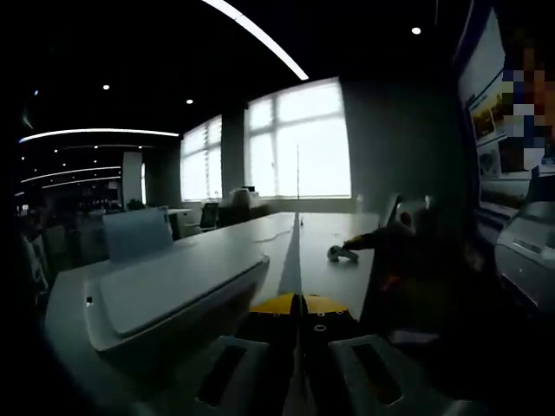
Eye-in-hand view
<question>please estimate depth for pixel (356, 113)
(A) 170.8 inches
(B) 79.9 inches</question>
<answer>(B)</answer>
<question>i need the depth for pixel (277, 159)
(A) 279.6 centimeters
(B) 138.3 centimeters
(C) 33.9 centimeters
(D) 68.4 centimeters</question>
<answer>(A)</answer>
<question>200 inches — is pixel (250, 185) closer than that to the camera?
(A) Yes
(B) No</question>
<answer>(A)</answer>
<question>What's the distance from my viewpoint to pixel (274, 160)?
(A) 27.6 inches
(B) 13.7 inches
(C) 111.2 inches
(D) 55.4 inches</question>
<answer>(C)</answer>
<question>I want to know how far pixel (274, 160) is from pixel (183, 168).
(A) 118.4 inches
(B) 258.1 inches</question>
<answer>(A)</answer>
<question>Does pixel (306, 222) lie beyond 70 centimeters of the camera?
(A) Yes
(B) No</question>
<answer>(A)</answer>
